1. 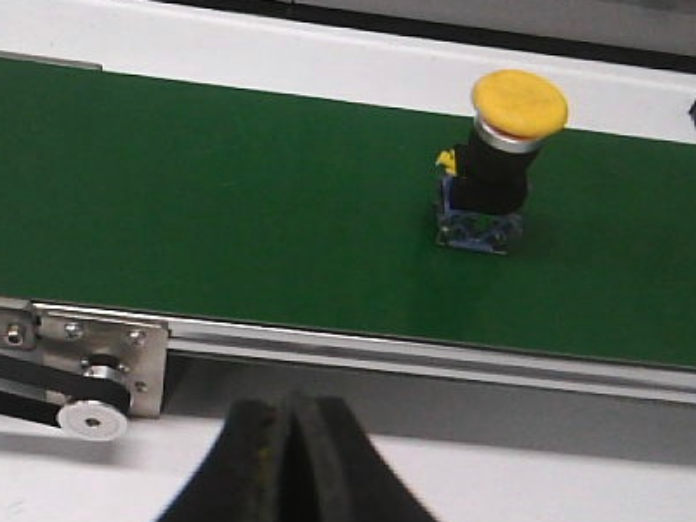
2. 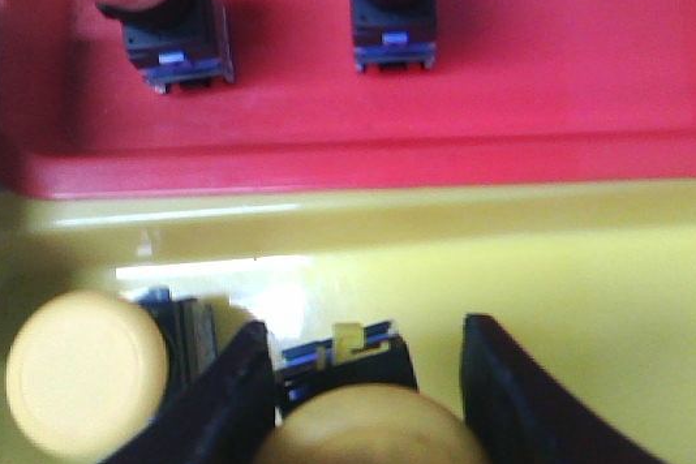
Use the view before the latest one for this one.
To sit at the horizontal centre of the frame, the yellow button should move left.
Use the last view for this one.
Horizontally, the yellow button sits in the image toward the left.
